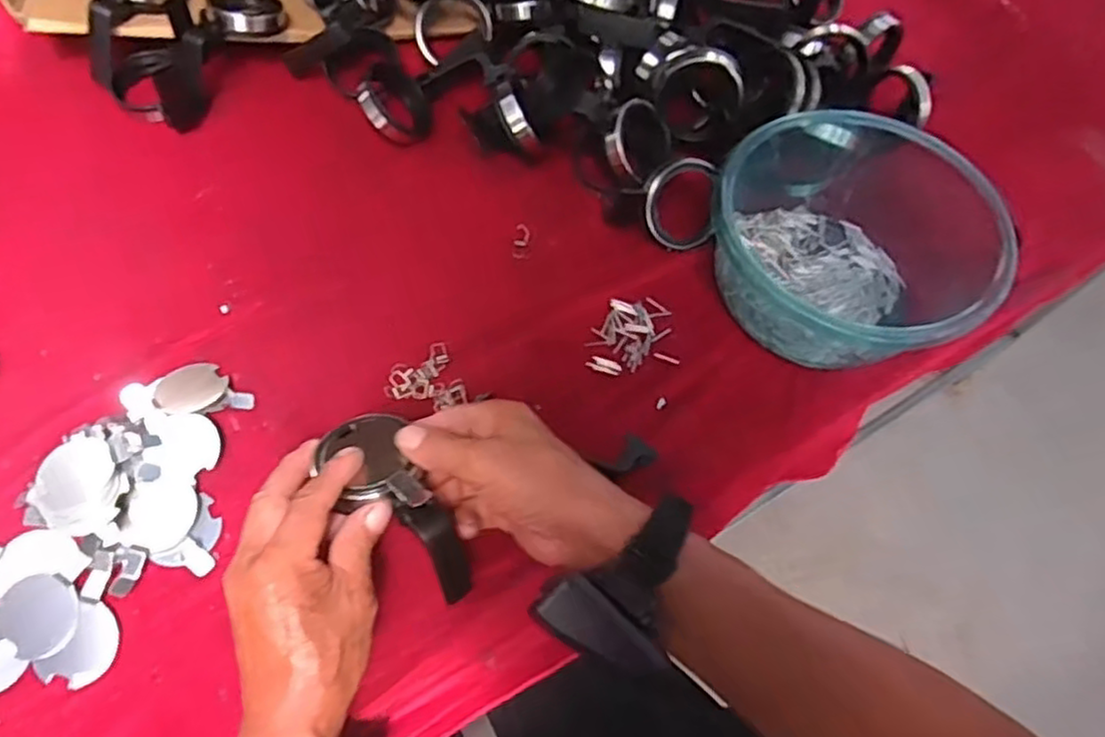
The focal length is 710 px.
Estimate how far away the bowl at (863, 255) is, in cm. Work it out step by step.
Opposite edges: (713, 240), (1018, 240)
True span ≈ 24.4 cm
Span in pixels = 1018 - 713 = 305 px
Depth = focal length × true span / span in pixels = 710 × 24.4 / 305 = 56.8 cm
